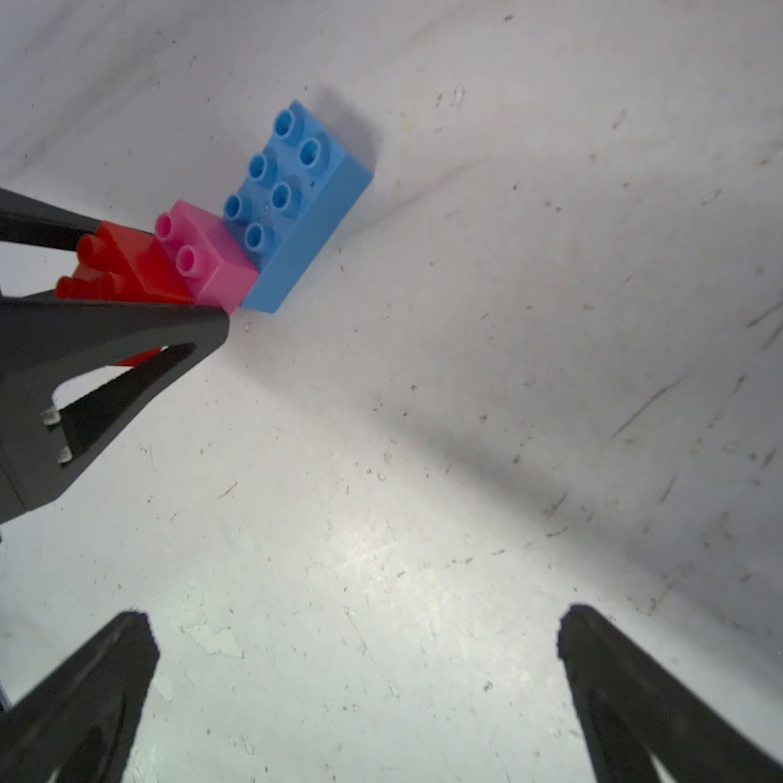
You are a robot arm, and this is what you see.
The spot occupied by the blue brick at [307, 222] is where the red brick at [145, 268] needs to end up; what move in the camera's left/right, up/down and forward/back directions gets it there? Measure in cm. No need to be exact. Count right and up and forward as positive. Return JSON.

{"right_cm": 5, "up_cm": 2, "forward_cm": 1}

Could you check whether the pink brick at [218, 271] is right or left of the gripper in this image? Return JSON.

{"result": "left"}

